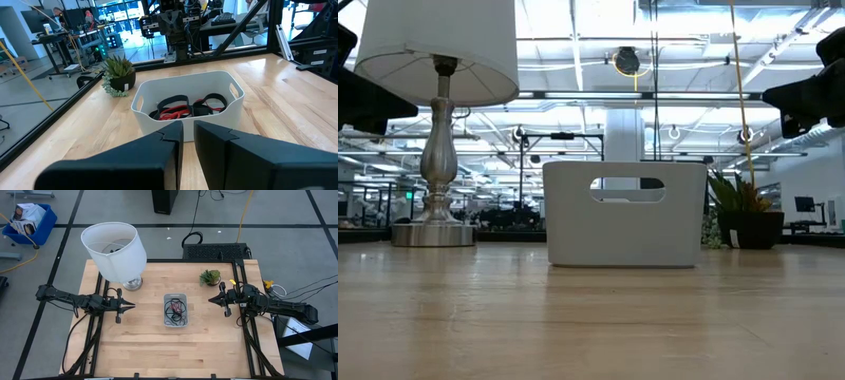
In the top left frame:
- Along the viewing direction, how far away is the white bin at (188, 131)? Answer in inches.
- around 11.8 inches
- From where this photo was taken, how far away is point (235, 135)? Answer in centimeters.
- around 6.6 centimeters
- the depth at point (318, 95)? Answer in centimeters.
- around 37.5 centimeters
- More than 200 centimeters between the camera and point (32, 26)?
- yes
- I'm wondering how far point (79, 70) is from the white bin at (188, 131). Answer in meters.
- around 4.143 meters
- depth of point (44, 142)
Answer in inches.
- around 15.4 inches
